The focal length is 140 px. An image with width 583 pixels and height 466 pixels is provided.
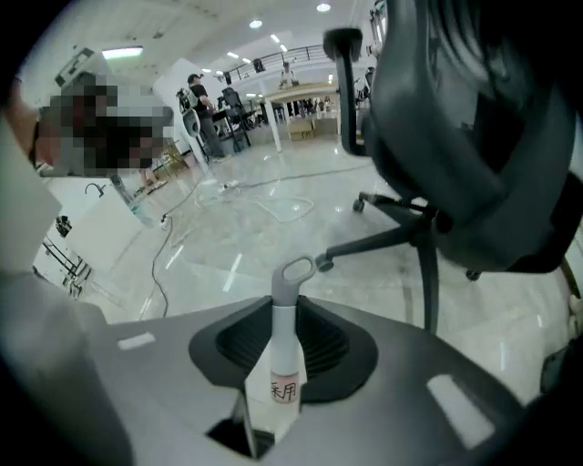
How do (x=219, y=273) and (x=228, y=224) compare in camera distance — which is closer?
(x=219, y=273)

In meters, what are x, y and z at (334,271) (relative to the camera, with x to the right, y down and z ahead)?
(0.176, 0.163, 0.493)

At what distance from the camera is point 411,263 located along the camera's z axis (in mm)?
436

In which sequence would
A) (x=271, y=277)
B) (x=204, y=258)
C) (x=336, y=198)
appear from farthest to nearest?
(x=336, y=198), (x=204, y=258), (x=271, y=277)

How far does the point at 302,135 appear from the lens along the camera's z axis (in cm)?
217.7

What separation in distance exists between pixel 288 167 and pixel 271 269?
111.8cm

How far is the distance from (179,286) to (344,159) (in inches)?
65.28

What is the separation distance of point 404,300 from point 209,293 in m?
0.746

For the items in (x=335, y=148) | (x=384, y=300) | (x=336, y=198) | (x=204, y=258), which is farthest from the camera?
(x=335, y=148)

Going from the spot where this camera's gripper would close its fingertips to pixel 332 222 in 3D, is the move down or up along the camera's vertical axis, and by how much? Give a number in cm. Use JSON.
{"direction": "up", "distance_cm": 8.6}

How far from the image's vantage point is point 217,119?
2.090 meters

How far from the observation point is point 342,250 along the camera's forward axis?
0.429 meters

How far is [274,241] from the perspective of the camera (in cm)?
65.0

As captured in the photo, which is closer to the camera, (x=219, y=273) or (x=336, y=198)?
(x=219, y=273)

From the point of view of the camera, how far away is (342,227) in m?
0.637

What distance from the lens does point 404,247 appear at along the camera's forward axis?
1.614 ft

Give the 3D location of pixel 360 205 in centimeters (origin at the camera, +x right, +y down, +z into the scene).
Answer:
(37.0, -12.2, 65.3)

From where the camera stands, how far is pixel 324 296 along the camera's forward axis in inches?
17.17

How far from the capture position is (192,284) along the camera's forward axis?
54.4 cm

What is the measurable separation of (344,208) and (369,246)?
0.383 m

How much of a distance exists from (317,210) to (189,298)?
780 mm

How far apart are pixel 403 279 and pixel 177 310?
3.074 ft

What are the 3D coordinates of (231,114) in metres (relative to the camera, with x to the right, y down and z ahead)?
(-1.117, -2.269, 2.124)

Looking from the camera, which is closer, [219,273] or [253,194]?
[219,273]

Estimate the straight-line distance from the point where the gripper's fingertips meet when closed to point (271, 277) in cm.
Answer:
44.6

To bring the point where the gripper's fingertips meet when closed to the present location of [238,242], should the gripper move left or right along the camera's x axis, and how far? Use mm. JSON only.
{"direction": "left", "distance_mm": 255}

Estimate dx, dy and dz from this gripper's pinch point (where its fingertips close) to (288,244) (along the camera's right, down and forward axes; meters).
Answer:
(0.006, 0.018, 0.520)
